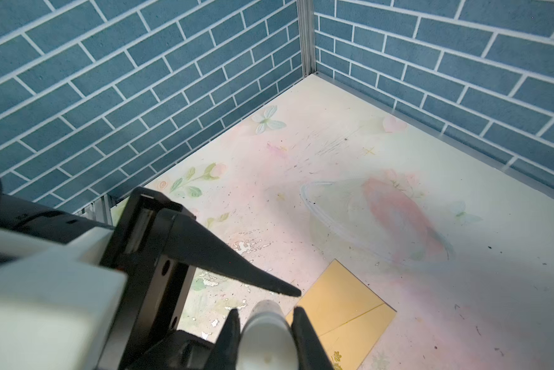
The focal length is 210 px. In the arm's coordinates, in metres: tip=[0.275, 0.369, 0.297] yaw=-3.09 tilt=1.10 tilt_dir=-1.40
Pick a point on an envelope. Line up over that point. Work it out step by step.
Envelope: at (350, 316)
Going straight down, the gripper lands at: (304, 348)
Offset right in the picture: about 0.075 m
Offset up in the picture: about 0.036 m
Picture right, in the arm's axes = (cos(yaw), sin(yaw)) = (cos(-3.09), sin(-3.09)) = (-0.999, -0.052)
Picture up, in the arm's axes = (-sin(yaw), cos(yaw)) = (0.052, -0.999)
Move = offset right * picture right + offset up * picture up = 0.075 * (-0.999, -0.052) + 0.036 * (0.052, -0.999) = (-0.073, -0.040) m
Target = tip + move = (0.275, 0.369) + (-0.073, -0.040) = (0.202, 0.329) m
Distance to move = sqrt((-0.073)^2 + (-0.040)^2) = 0.083 m
Already lined up (within 0.02 m)? 0.083 >= 0.02, so no
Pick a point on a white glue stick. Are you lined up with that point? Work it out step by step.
White glue stick: at (268, 357)
Going straight down, the gripper lands at: (304, 348)
Offset right in the picture: about 0.007 m, after correcting for the viewing angle (in raw pixels, the point is left of the landing spot)
Offset up in the picture: about -0.013 m
Picture right, in the arm's axes = (cos(yaw), sin(yaw)) = (cos(-3.09), sin(-3.09)) = (-0.999, -0.052)
Picture up, in the arm's axes = (-sin(yaw), cos(yaw)) = (0.052, -0.999)
Move = offset right * picture right + offset up * picture up = 0.007 * (-0.999, -0.052) + (-0.013) * (0.052, -0.999) = (-0.008, 0.013) m
Target = tip + move = (0.275, 0.369) + (-0.008, 0.013) = (0.267, 0.382) m
Distance to move = sqrt((-0.008)^2 + 0.013^2) = 0.015 m
Lined up (within 0.02 m)? 0.015 < 0.02, so yes
